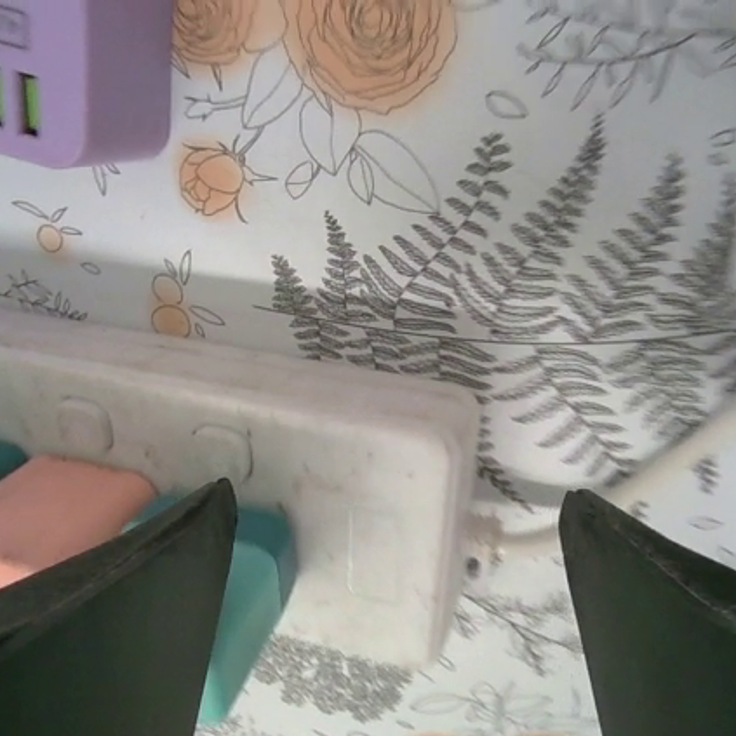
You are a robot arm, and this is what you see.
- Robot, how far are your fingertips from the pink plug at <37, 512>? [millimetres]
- 91 mm.
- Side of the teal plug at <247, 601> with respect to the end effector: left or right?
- Left.
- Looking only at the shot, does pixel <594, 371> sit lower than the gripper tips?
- No.
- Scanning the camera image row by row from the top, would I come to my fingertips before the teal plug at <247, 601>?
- Yes.
